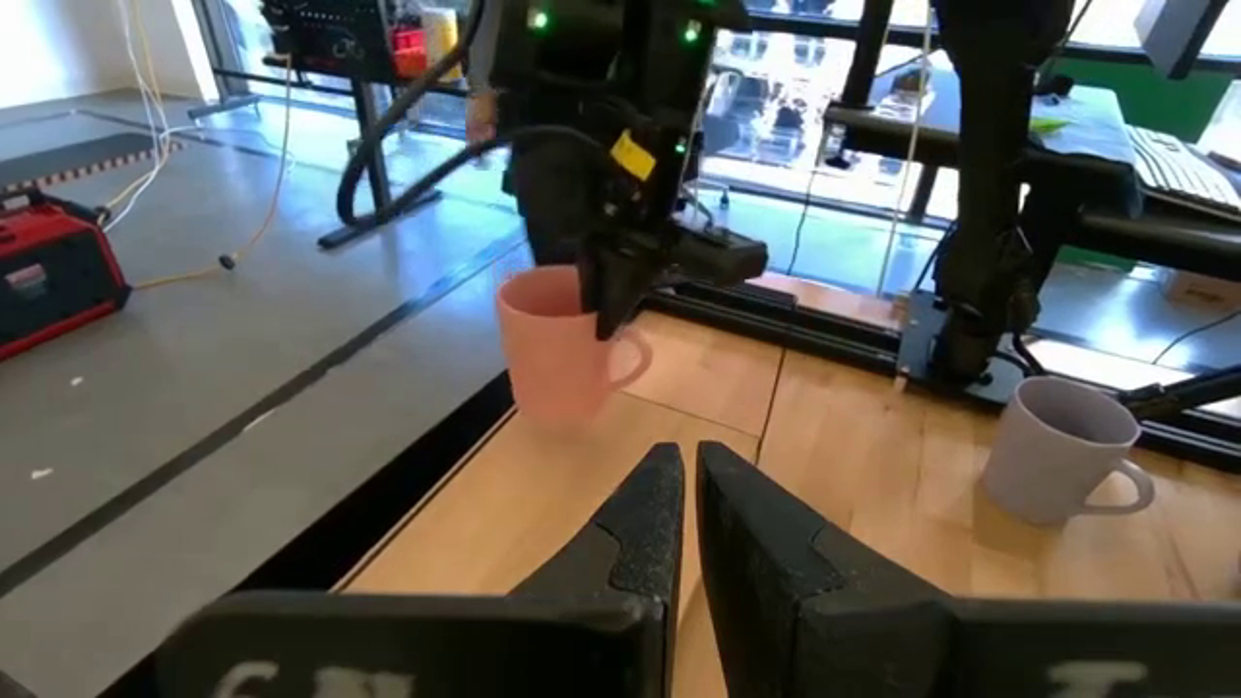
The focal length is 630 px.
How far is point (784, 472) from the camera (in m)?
0.568
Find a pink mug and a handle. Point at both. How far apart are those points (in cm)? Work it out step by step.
Pink mug: pixel (567, 384), depth ~ 47.4 cm
Handle: pixel (1131, 472), depth ~ 46.7 cm
Gap in the image plane ~ 43.0 cm
Depth gap = 47.4 - 46.7 = 0.7 cm
Total distance = sqrt(gap in the image plane**2 + depth gap**2) = sqrt(43.0**2 + 0.7**2) = 43.0 cm
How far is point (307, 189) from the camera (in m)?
3.275
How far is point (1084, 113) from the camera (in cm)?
118.0
